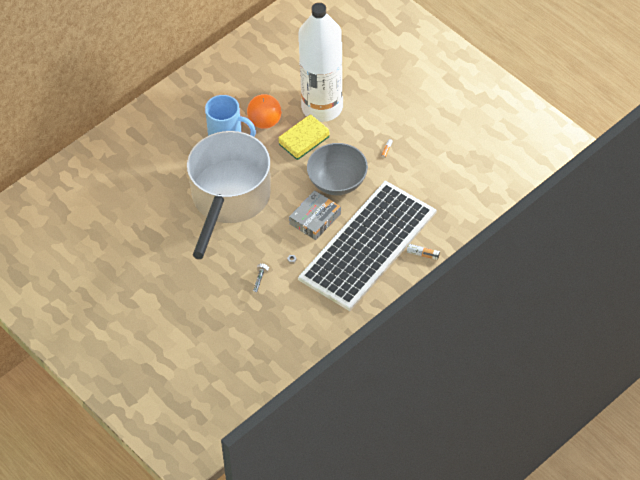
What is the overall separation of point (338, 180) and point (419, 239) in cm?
22.4

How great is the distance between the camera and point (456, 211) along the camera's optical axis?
13.320 feet

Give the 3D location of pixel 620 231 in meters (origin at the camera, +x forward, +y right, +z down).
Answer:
(3.922, 0.599, -0.017)

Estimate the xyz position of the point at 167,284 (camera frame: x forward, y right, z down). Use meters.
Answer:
(3.969, -0.308, 0.090)

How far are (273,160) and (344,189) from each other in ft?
0.643

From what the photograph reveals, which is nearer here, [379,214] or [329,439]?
[329,439]

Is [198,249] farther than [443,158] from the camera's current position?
No

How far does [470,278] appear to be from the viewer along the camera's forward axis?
352.5 centimetres

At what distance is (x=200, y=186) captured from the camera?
161.68 inches

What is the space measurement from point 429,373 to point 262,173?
2.242 ft

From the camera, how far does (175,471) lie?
3.718 metres

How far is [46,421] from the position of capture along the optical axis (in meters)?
4.577

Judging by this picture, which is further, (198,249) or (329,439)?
(198,249)

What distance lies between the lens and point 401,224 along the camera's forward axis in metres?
4.023

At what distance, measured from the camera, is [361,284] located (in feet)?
12.920

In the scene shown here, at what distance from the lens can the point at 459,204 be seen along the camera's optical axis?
407.0 cm

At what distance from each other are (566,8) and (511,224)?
1.909m

